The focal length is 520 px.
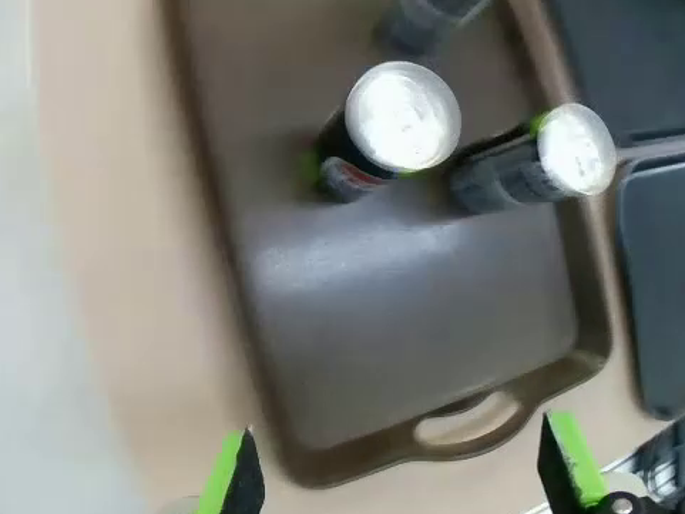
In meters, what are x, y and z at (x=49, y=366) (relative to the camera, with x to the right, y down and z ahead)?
(-0.199, 0.072, 0.306)

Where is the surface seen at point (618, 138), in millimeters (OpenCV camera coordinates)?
(258, -114, 430)

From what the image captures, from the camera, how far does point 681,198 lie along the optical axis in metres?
0.456

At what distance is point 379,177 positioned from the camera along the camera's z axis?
26.3 cm

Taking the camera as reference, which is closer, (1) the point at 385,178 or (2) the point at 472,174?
(1) the point at 385,178

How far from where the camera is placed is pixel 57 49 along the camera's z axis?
0.294m

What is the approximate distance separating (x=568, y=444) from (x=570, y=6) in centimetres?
46.2

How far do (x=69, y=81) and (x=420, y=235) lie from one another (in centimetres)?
26.6

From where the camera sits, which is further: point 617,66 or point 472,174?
point 617,66

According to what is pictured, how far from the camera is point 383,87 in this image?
23.0cm

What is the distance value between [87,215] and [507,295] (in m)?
0.305

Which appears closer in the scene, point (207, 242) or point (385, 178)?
point (385, 178)

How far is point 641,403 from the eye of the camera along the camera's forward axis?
0.429 m

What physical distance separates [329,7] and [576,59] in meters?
0.236

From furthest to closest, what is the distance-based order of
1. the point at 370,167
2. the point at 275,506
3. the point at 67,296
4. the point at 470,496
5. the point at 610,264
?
the point at 610,264
the point at 470,496
the point at 275,506
the point at 67,296
the point at 370,167

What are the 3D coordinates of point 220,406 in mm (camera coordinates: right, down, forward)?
(-80, 97, 320)

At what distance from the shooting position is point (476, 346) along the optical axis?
0.373 meters

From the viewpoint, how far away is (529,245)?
39.1 cm

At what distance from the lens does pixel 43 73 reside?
0.292 m

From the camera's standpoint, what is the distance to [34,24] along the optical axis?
0.289 m

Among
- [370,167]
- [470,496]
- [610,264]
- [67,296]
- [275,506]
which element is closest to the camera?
[370,167]

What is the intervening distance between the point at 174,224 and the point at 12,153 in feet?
0.407

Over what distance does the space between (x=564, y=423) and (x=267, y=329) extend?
0.787 feet
